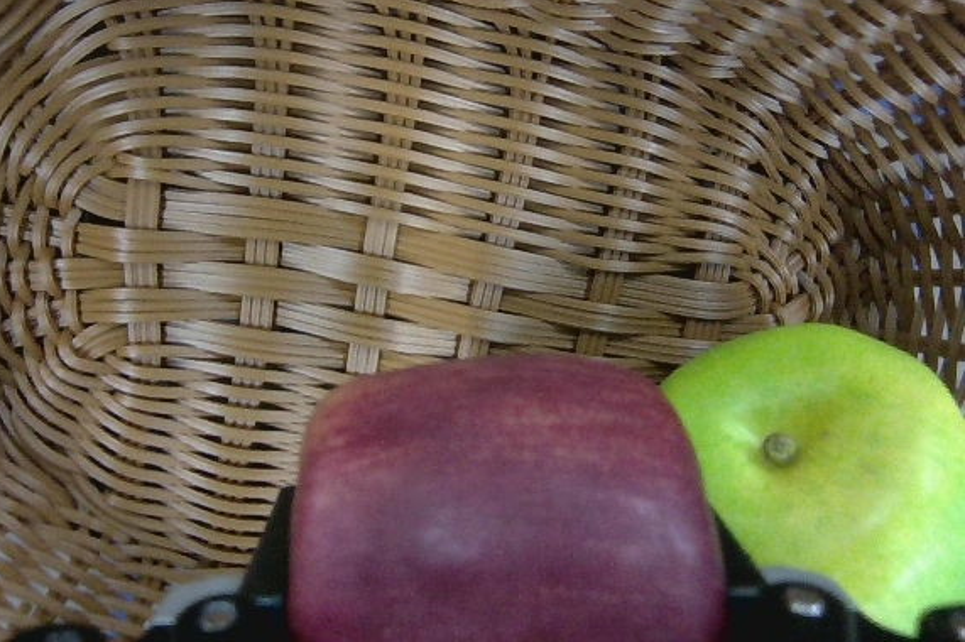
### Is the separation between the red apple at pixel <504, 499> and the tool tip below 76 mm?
yes

